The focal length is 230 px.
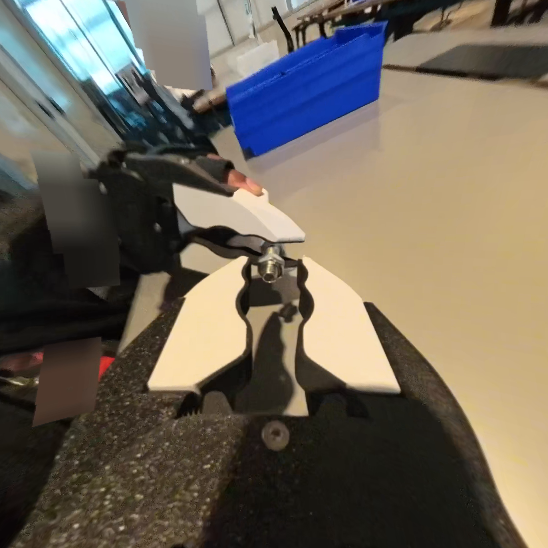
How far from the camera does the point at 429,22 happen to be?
324.8 cm

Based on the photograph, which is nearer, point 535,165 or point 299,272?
point 299,272

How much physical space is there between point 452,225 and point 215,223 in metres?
0.210

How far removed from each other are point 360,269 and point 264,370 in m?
0.124

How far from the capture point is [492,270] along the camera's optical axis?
173 mm

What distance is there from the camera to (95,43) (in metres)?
3.736

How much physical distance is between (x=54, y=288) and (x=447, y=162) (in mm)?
373

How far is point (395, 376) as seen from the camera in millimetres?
64

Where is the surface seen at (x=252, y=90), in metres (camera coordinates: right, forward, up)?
(-0.052, 0.545, 0.435)

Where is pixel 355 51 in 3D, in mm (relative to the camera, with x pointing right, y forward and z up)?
(134, 379, 367)

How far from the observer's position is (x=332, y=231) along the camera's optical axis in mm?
259

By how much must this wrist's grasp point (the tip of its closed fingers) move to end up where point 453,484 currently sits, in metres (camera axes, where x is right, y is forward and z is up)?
(0.035, -0.099, -0.051)

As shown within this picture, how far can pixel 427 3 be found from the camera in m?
1.828

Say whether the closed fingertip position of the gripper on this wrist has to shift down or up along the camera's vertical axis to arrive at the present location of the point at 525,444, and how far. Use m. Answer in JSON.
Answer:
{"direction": "down", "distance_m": 0.096}

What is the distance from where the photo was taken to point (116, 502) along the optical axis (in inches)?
1.56

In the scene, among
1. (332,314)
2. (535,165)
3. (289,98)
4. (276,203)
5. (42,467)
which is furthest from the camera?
(289,98)

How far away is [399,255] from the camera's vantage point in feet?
0.688

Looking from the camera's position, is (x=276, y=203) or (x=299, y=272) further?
(x=276, y=203)

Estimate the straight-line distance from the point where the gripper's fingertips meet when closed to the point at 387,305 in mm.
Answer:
106

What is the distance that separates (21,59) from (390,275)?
13.695 ft

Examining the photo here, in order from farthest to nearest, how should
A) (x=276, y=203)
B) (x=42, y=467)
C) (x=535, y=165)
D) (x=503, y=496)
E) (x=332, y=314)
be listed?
(x=276, y=203) > (x=535, y=165) > (x=42, y=467) > (x=503, y=496) > (x=332, y=314)

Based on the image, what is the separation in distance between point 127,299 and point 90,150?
3404 mm

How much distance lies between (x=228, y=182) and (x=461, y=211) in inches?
8.45

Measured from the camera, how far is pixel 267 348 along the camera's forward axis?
0.196 meters

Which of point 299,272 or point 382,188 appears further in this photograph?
point 382,188

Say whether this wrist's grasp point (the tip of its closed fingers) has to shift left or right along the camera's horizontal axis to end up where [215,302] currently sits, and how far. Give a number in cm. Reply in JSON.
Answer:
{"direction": "left", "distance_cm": 2.2}

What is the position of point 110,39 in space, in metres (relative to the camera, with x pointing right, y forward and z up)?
(-2.691, 3.779, 3.859)
